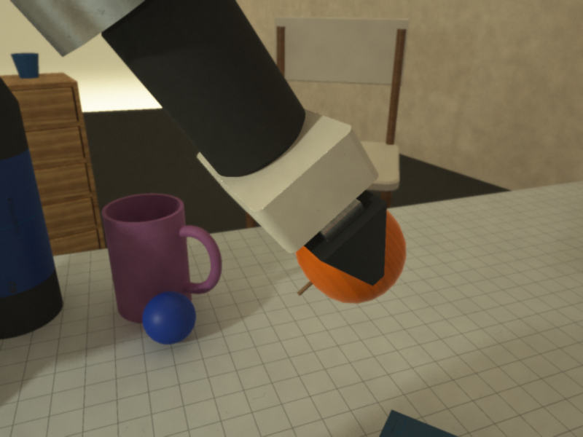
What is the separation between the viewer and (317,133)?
19.5 centimetres

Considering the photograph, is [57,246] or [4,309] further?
[57,246]

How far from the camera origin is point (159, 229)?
1.235ft

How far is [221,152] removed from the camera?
0.193 meters

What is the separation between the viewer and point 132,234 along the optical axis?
0.371 meters

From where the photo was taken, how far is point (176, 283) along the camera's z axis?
40.6 centimetres

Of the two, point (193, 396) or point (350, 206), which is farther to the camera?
point (193, 396)

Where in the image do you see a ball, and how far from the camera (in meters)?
(169, 317), 0.359 meters

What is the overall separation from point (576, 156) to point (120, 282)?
2.353m

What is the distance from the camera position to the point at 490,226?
0.604 meters

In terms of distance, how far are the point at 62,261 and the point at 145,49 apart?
16.13 inches

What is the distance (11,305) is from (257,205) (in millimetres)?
301

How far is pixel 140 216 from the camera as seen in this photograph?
431mm

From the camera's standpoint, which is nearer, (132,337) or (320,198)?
(320,198)

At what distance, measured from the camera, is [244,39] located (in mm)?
176

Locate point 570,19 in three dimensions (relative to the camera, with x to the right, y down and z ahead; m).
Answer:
(1.257, -0.899, 2.075)

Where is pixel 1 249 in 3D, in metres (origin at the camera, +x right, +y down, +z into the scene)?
(-0.225, 0.024, 0.357)

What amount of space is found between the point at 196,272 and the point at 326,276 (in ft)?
0.907
